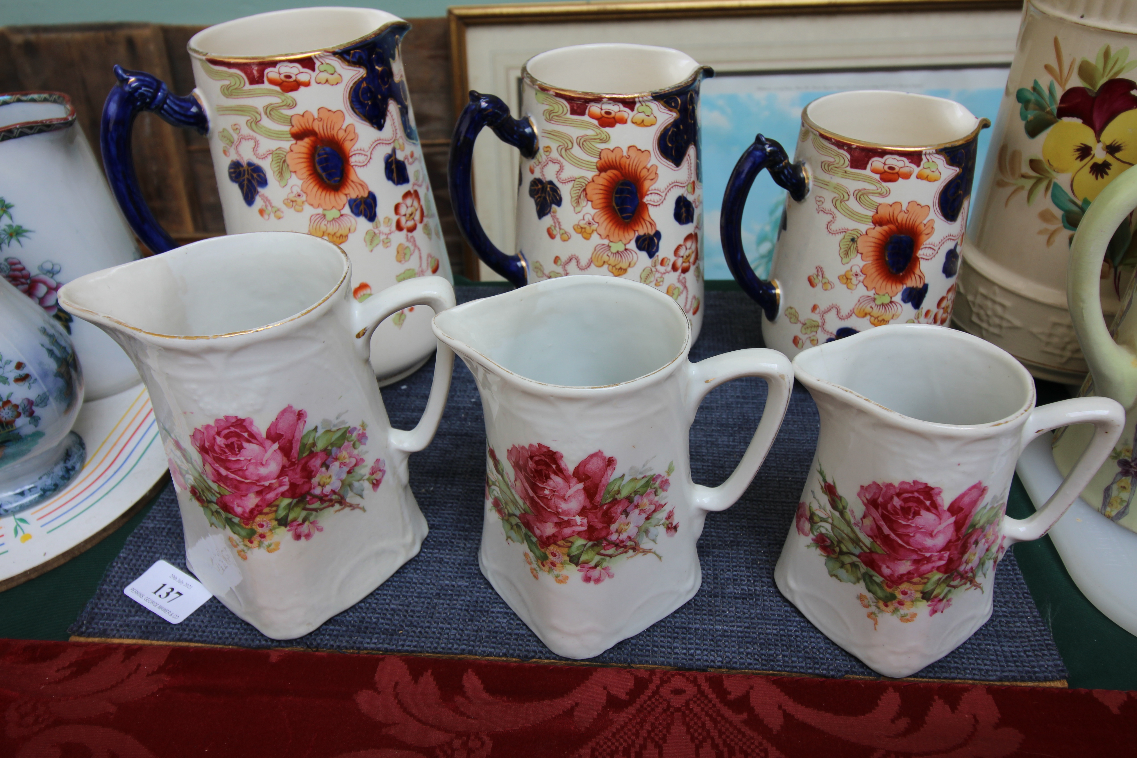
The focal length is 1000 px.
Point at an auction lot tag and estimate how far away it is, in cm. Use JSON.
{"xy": [168, 592], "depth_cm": 55.9}
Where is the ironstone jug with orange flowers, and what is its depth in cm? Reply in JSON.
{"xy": [303, 148], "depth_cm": 57.7}
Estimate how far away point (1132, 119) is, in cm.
55.5
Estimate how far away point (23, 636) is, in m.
0.547
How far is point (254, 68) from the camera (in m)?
0.554
